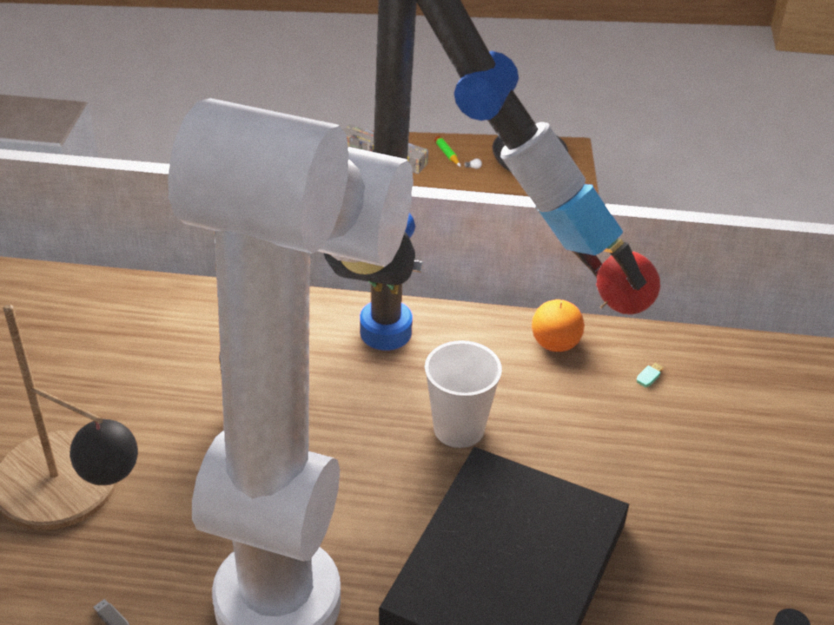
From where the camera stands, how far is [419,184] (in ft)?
7.97

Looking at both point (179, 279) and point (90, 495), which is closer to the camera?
point (90, 495)

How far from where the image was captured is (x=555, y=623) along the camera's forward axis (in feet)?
3.98

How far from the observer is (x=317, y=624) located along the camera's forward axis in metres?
1.21

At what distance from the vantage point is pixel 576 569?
1.26 meters

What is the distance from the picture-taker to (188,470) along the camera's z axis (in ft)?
4.58

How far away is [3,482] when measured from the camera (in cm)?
136.1

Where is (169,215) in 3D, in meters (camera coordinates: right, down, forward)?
(-0.346, -0.135, 1.688)

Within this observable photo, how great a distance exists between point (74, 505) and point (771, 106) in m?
2.70

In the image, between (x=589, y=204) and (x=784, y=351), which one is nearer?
(x=589, y=204)

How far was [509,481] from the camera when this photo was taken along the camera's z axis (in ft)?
4.42

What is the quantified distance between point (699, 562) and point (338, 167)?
65.3 centimetres

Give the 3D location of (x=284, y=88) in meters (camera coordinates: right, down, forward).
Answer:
(-0.385, -0.653, 3.506)

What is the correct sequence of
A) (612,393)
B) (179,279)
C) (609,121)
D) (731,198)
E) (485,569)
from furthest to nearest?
1. (609,121)
2. (731,198)
3. (179,279)
4. (612,393)
5. (485,569)

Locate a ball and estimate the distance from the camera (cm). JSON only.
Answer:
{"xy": [103, 452], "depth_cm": 117.8}

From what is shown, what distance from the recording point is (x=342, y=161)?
951 millimetres

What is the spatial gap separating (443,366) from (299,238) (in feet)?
1.80

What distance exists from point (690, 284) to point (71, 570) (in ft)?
2.91
